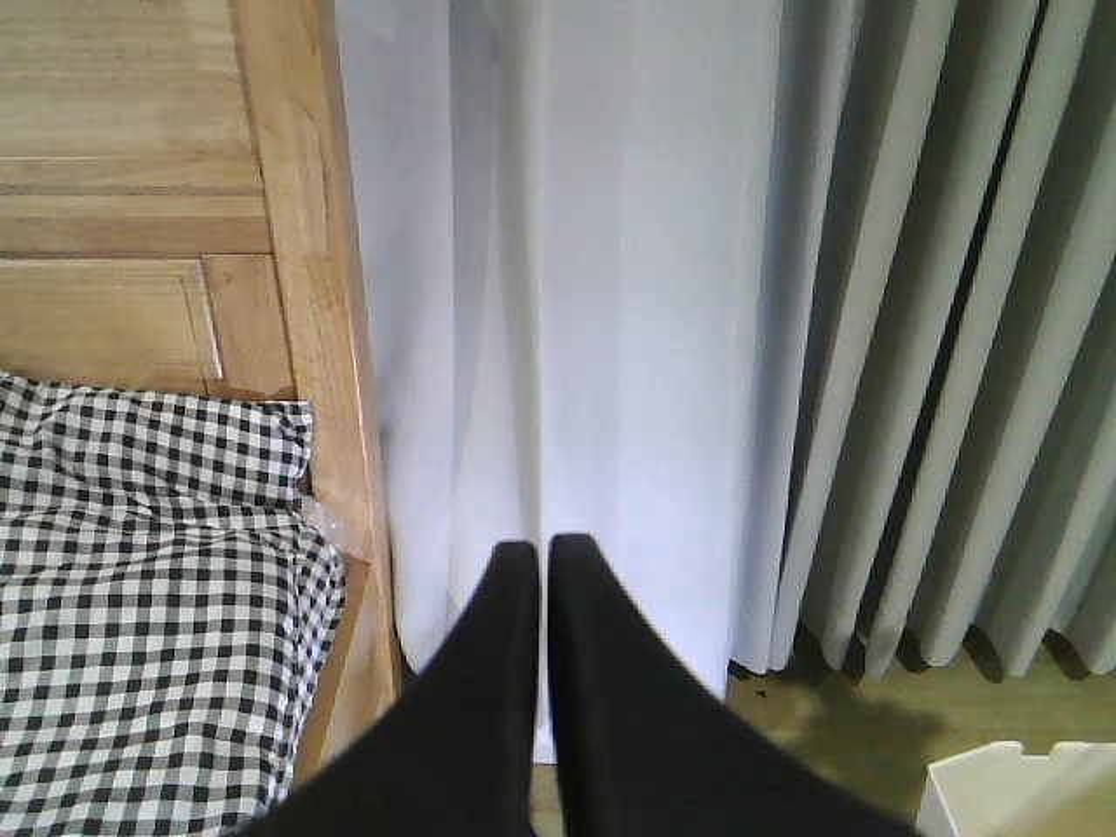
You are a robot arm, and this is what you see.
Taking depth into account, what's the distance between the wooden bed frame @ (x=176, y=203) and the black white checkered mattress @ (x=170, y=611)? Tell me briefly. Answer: About 33.8 cm.
